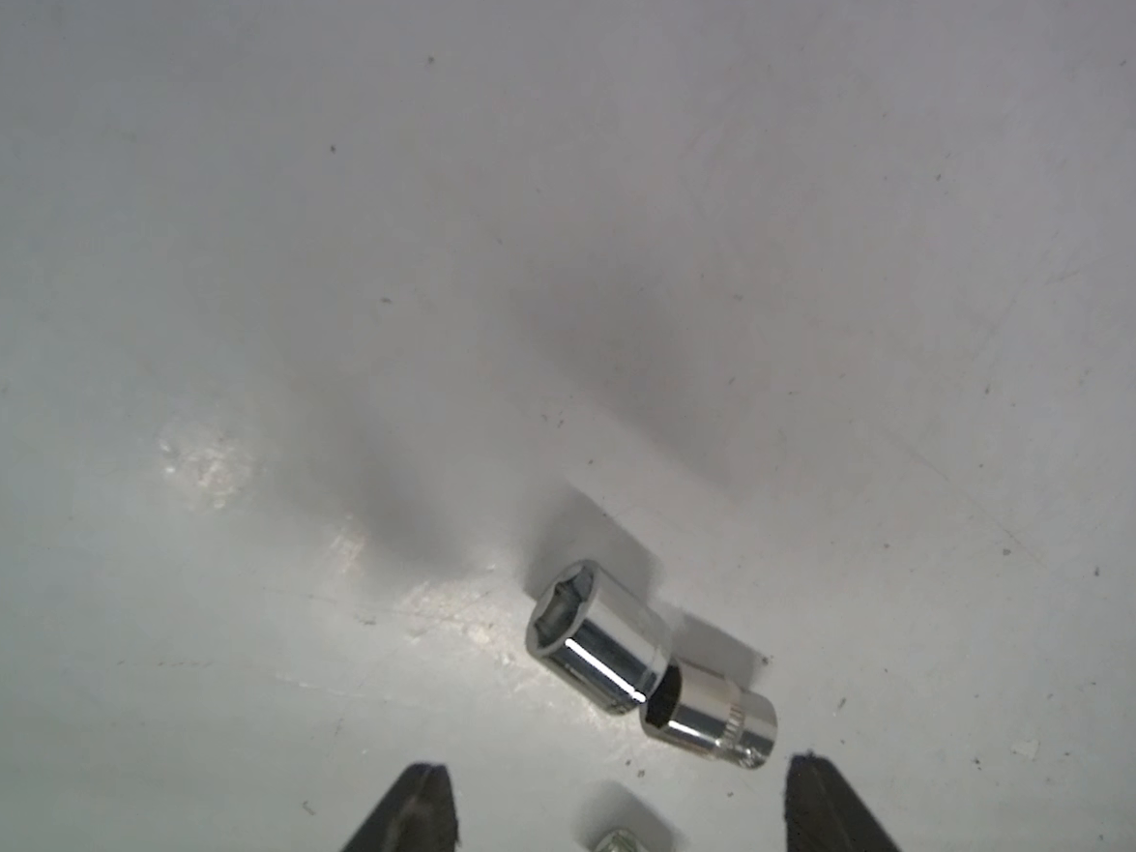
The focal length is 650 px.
### is the short shiny steel socket at (x=598, y=634) thinner than 4.3 cm across
Reply YES or NO.
YES

### Say the depth of the short shiny steel socket at (x=598, y=634). (Unit: cm)
11.7 cm

